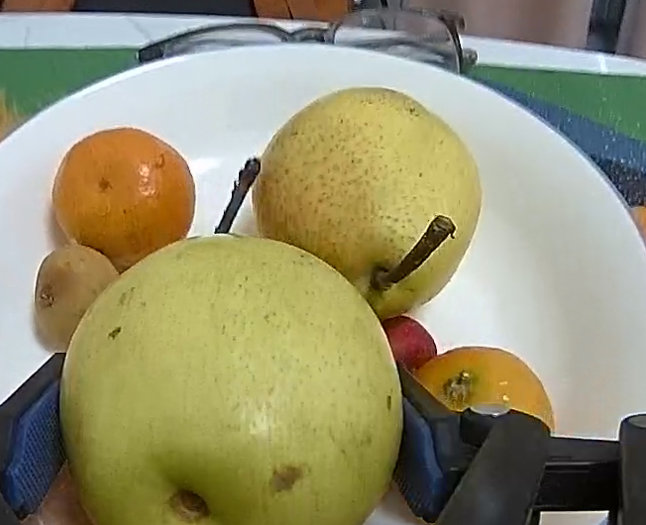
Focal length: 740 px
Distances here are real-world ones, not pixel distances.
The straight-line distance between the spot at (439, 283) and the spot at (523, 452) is 3.7 inches.
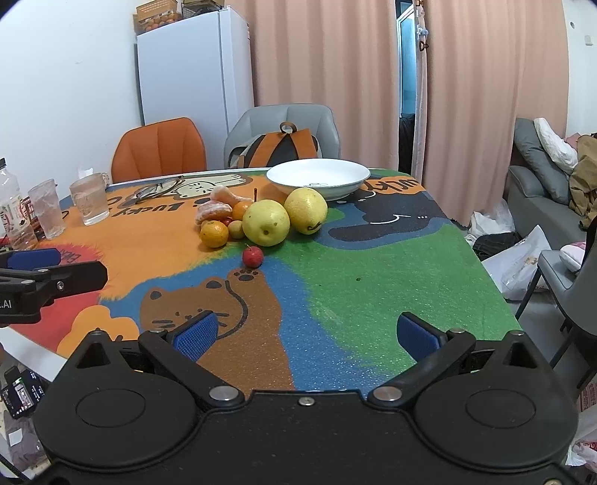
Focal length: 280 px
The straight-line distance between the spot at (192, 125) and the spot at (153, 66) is 17.1 inches.
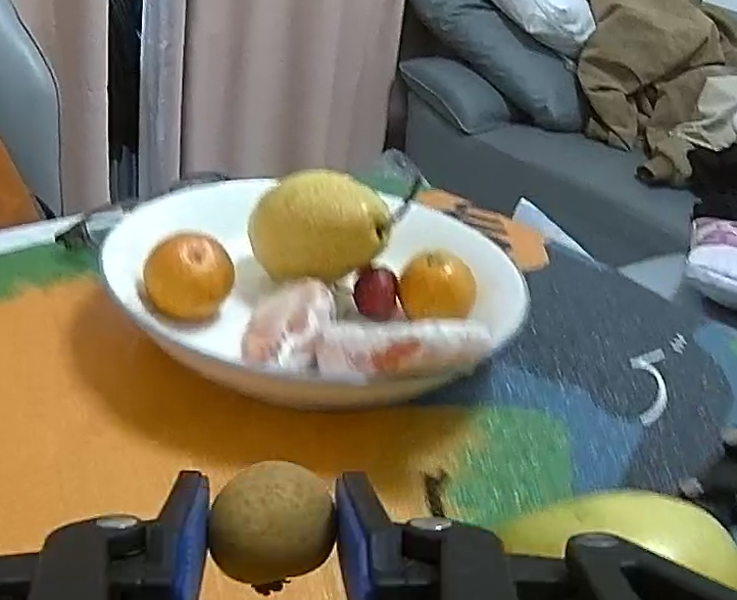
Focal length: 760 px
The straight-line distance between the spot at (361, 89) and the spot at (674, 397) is 72.3 inches.
